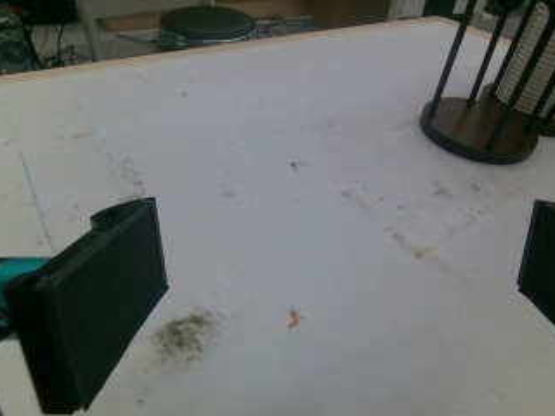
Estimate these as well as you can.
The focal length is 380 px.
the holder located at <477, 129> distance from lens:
34 cm.
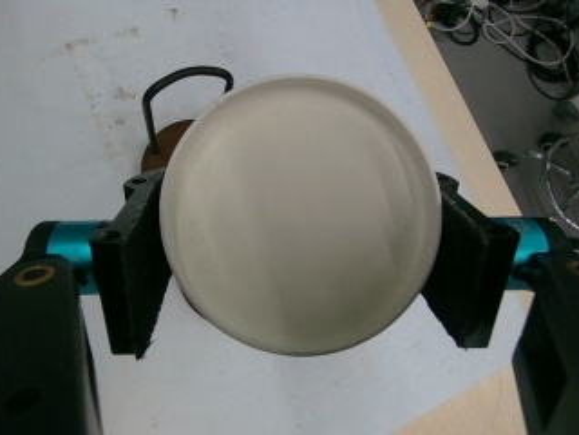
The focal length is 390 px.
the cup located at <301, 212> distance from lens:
9 cm.
